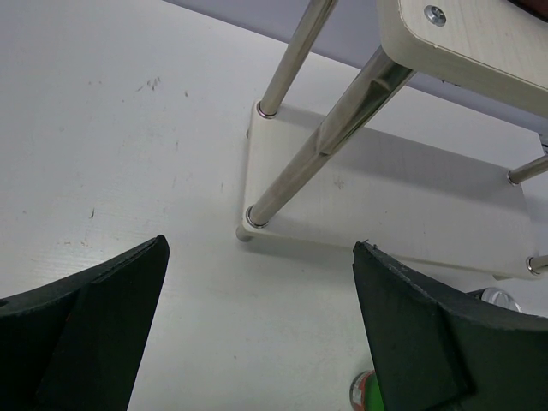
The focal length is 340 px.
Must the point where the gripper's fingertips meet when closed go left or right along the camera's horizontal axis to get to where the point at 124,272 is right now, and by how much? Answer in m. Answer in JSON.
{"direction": "left", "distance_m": 0.042}

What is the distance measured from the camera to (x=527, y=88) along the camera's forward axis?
0.167 metres

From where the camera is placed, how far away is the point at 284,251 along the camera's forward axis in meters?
0.467

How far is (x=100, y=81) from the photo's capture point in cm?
46.4

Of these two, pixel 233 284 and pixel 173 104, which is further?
pixel 173 104

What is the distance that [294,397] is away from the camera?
1.324ft

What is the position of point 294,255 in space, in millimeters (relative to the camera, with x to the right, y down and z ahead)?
(31, 67, 469)

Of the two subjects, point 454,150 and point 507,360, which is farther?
point 454,150

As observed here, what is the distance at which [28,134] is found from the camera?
408 millimetres

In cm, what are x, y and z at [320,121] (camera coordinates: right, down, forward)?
(7.0, -12.6, 48.8)

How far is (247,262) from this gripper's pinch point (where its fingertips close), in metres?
0.301

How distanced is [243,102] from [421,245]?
1.125ft

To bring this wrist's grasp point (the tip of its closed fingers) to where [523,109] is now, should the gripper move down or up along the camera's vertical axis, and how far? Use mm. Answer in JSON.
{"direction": "up", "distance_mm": 71}

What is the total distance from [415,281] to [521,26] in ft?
0.573

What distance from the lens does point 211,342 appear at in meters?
0.394

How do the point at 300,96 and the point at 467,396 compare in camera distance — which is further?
the point at 300,96

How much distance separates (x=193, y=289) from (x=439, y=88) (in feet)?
2.067

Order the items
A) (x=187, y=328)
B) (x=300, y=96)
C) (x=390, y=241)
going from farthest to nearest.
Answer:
(x=300, y=96) → (x=390, y=241) → (x=187, y=328)

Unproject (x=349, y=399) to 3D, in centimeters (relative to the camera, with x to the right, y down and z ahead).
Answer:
(9.9, 24.5, 42.5)

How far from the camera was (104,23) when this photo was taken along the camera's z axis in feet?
1.634

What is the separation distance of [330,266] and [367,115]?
0.310 meters

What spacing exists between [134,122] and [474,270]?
1.756 feet

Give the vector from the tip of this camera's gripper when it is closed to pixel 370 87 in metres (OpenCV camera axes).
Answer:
(0.061, -0.086, 0.041)

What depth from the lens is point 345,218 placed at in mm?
441

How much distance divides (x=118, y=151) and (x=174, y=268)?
17.1 centimetres

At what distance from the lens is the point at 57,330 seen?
0.249 feet

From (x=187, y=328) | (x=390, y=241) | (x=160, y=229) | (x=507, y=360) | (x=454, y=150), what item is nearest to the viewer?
(x=507, y=360)
